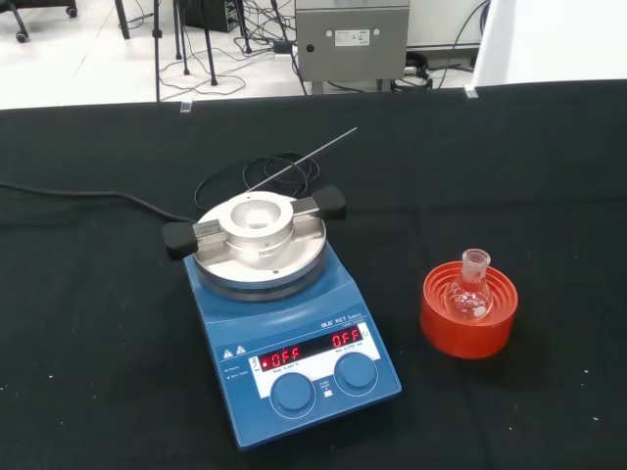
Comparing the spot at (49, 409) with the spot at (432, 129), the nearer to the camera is the spot at (49, 409).
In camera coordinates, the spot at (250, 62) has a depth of 297 centimeters.
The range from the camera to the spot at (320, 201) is 63 centimeters.
